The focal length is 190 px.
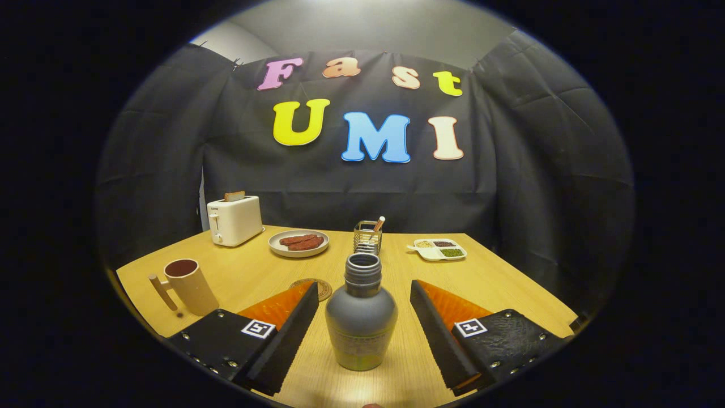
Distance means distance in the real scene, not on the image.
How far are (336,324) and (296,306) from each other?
1.56 inches

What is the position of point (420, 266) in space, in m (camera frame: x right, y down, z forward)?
(0.134, 0.158, 0.433)

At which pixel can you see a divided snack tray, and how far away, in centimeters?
(438, 249), 50.2 centimeters

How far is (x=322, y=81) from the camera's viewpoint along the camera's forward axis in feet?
2.48

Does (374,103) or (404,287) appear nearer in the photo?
(404,287)

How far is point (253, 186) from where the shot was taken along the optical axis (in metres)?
0.84

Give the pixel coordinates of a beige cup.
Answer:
(190, 286)

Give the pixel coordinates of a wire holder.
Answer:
[369,236]

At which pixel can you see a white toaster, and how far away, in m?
(234, 219), 0.490 m

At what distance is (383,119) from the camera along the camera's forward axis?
0.78 m

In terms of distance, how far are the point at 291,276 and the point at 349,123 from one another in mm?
777

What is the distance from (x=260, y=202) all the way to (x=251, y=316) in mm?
924

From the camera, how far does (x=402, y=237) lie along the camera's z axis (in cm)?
63.9

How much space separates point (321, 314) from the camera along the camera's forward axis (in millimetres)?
244

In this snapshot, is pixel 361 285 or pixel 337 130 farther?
pixel 337 130

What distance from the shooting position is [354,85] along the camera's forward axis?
759 mm

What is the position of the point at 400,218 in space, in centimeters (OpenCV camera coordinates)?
(15.0, 3.5, 83.2)

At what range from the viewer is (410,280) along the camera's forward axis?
0.37 metres

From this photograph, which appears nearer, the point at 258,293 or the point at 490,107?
the point at 258,293

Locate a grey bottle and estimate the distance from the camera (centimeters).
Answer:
[361,320], 11.0 centimeters

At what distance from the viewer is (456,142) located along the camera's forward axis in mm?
763

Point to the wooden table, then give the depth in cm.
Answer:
(499, 277), 33.2 cm

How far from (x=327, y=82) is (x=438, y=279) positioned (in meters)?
1.12
